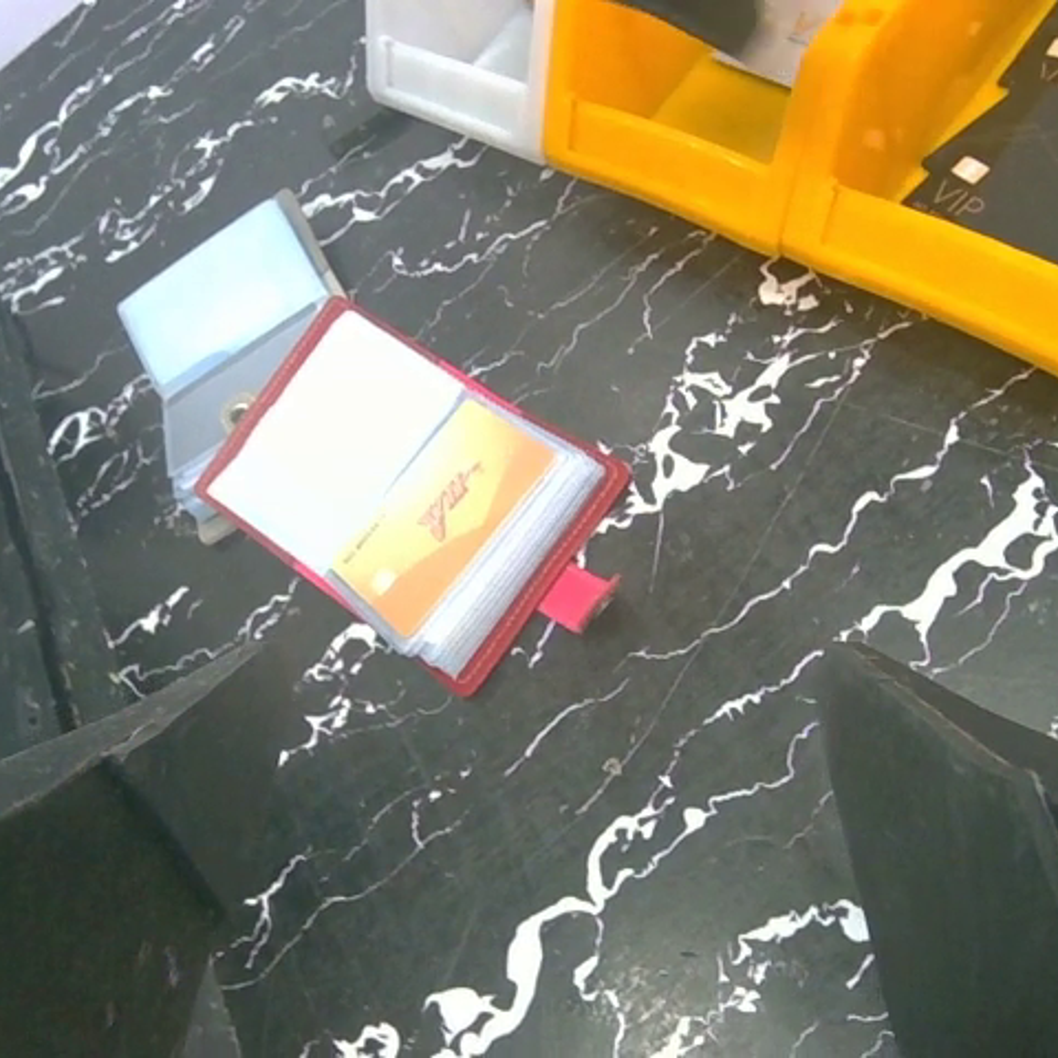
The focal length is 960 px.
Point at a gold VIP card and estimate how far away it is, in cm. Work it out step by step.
Position in the image: (481, 463)
Endpoints: (368, 604), (514, 424)
Apparent size = √((514 − 368)² + (604 − 424)²) = 232 px
Real size ≈ 8.6 cm
Depth = focal length × real size ÷ apparent size = 960 × 8.6 ÷ 232 = 35.6 cm
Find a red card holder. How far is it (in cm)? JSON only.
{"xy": [565, 589], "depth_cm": 34.6}
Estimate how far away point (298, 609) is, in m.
0.39
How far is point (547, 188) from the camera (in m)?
0.43
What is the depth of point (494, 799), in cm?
32.8
